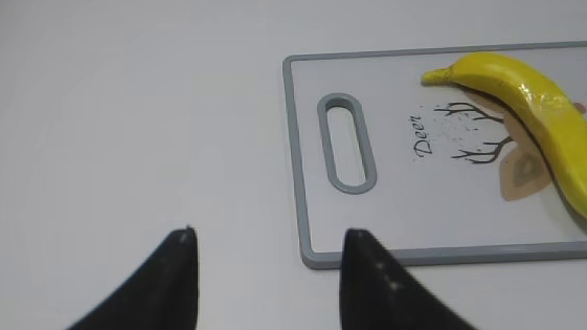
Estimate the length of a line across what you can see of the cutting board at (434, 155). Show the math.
Physical span ~ 20.2 cm
Endpoints: (292, 162), (539, 151)
Span in the image = sqrt((539 - 292)**2 + (162 - 151)**2) = 247 px
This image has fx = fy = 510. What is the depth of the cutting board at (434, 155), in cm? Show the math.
Distance from the camera = focal length * physical span / span in the image = 510 * 20.2 / 247 = 41.7 cm
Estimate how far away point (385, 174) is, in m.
0.415
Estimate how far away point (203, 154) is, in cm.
44.1
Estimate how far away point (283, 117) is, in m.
0.466
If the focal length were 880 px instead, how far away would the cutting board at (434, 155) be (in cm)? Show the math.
Distance from the camera = focal length * physical span / span in the image = 880 * 20.2 / 247 = 72.0 cm
